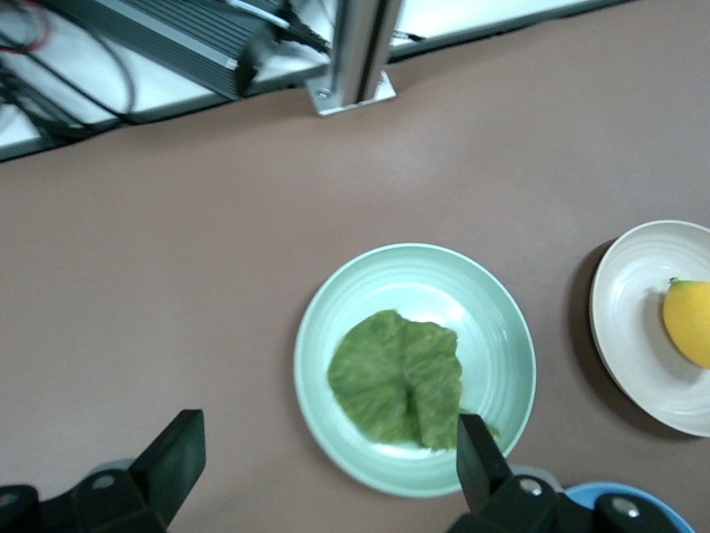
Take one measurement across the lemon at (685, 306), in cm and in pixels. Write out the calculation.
Physical span ~ 7.1 cm
Opposite edges: (685, 280), (685, 356)
Span in the image = 356 - 280 = 76 px
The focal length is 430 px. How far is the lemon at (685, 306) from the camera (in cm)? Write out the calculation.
Distance = focal length * physical span / span in the image = 430 * 7.1 / 76 = 40.2 cm
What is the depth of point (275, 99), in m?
0.420
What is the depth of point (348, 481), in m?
0.345
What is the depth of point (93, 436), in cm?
32.6
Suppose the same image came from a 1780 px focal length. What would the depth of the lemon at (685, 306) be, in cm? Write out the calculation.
Distance = focal length * physical span / span in the image = 1780 * 7.1 / 76 = 166.3 cm
